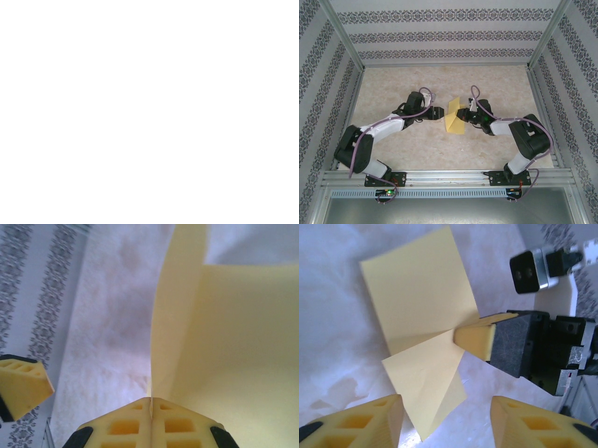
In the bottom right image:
### What's the lateral misalignment of the paper near (416, 293) relative to the jaws? A rough figure will do.
Left 3 cm

### In the gripper's camera frame: up or down to point at the paper near (416, 293)?
Up

### How far in the gripper's pointing direction does the paper near (416, 293) lie beyond the fingertips? A rough figure will do.
~11 cm

